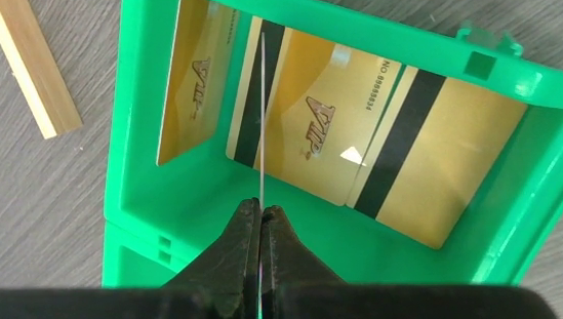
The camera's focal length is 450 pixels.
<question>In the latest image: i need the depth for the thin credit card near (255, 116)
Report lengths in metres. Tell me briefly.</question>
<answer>Maybe 0.241 m.</answer>
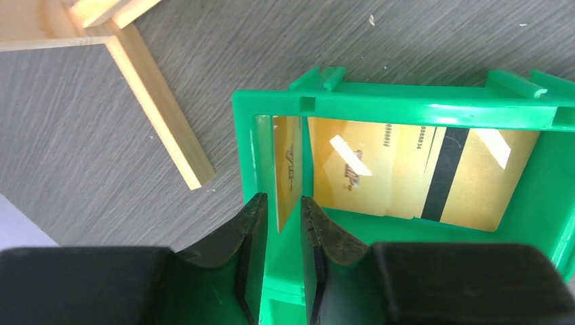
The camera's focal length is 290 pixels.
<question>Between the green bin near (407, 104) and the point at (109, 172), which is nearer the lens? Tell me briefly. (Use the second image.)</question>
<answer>The green bin near (407, 104) is nearer the lens.</answer>
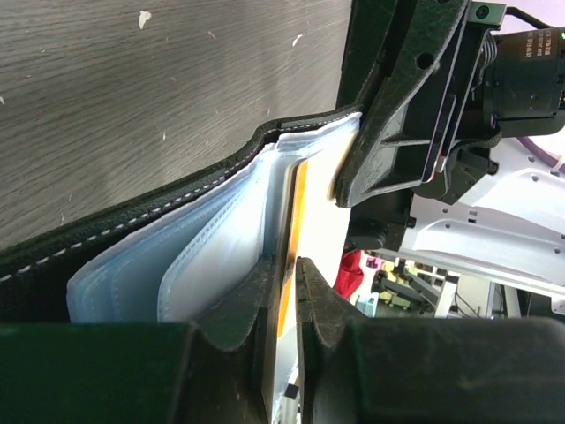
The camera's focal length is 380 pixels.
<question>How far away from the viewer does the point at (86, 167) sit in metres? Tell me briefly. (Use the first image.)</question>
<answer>Roughly 0.314 m from the viewpoint.</answer>
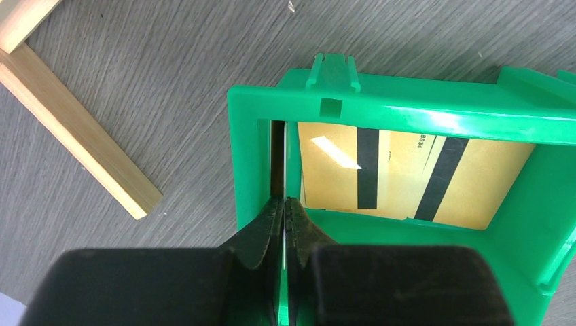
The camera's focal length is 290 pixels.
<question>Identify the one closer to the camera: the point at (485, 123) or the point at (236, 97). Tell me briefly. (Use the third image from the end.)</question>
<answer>The point at (485, 123), I think.</answer>
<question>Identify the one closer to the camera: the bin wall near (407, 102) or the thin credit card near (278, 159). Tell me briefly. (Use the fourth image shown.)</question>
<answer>That's the bin wall.</answer>
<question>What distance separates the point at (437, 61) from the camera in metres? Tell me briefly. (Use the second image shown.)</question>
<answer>It's about 0.169 m away.</answer>
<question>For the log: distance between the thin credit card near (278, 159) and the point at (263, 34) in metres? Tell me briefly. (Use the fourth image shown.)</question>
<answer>Estimated: 0.076 m.</answer>
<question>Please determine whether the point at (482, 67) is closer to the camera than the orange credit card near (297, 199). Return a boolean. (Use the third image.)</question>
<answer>False</answer>
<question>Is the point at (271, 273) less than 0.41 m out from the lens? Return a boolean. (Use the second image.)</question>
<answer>True</answer>
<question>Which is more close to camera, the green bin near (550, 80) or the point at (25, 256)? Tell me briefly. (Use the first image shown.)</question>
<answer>The green bin near (550, 80).</answer>
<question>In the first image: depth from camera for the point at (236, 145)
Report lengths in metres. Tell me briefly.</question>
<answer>About 0.252 m from the camera.</answer>
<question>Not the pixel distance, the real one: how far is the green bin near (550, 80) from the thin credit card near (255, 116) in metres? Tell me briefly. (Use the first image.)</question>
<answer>Roughly 0.147 m.</answer>
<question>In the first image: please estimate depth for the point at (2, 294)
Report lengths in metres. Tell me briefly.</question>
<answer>Its depth is about 0.034 m.</answer>
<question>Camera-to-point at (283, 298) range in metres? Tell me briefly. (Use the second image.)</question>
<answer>The depth is 0.180 m.</answer>
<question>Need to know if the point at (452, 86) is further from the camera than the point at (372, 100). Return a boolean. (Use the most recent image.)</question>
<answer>True</answer>
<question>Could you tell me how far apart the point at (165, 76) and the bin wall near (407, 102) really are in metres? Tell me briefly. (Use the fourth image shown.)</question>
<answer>Approximately 0.151 m.</answer>
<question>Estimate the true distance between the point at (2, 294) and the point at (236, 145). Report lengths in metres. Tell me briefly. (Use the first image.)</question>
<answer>My estimate is 0.219 m.</answer>
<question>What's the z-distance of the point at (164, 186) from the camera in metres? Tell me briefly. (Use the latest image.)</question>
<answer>I'd estimate 0.229 m.</answer>
